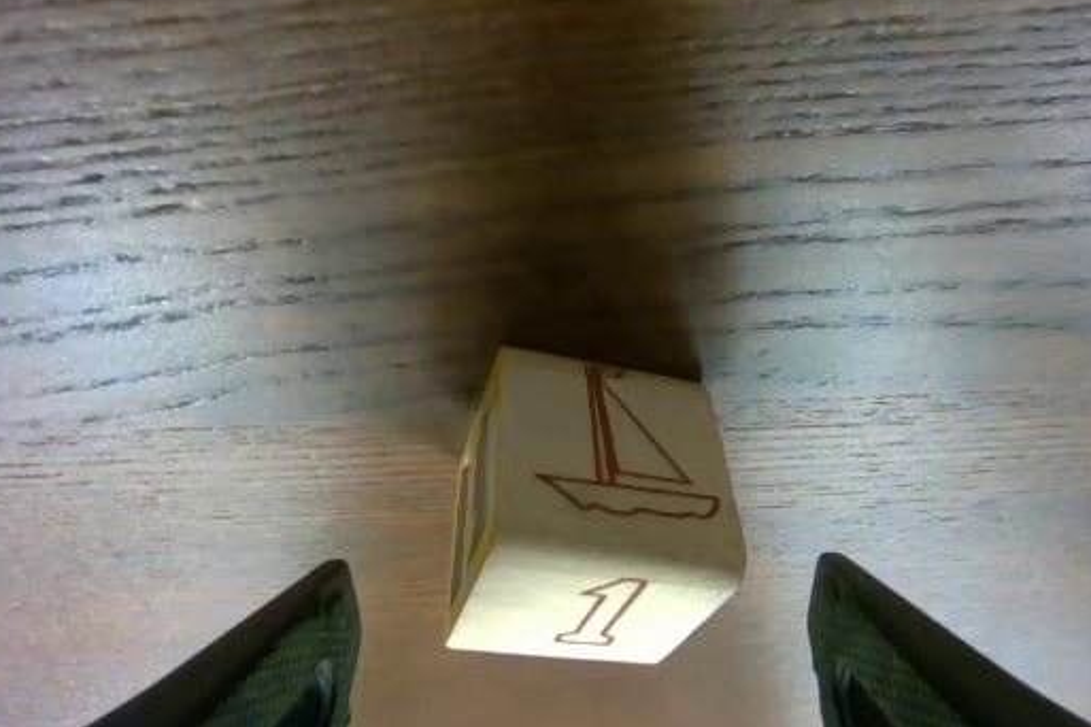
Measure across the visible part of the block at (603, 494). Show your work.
Actual span: about 3.7 cm
Edge pixels: (590, 658), (613, 369)
Span in pixels = sqrt((613 - 590)^2 + (658 - 369)^2) = 290 px
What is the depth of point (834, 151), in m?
0.073
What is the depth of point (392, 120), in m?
0.068
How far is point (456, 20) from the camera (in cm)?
6.2
